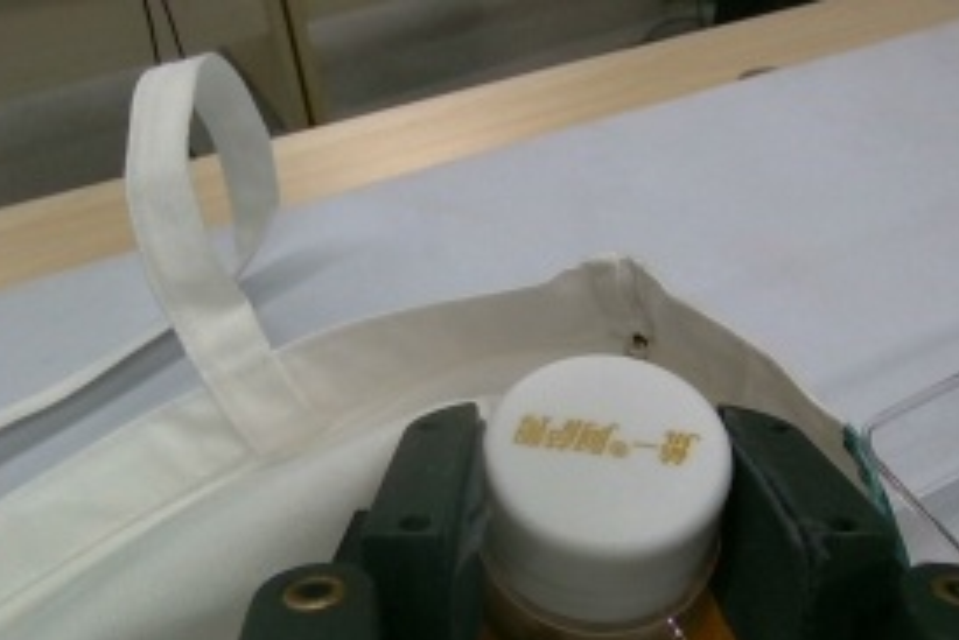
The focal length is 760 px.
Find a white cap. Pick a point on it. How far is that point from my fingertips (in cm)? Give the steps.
Where the fingertips would meet: pixel (590, 470), depth ≈ 11.4 cm
White cap: pixel (607, 459), depth ≈ 9.2 cm
Forward = object depth - fingertip depth = 9.2 - 11.4 = -2.2 cm
Right of the fingertips ≈ 0.0 cm
Down from the fingertips ≈ -0.3 cm
Total distance = sqrt(forward^2 + right^2 + down^2) = sqrt((-2.2)^2 + 0.0^2 + (-0.3)^2) = 2.2 cm
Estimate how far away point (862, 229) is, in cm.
37.5
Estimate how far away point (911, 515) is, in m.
0.272
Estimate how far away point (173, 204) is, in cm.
22.0
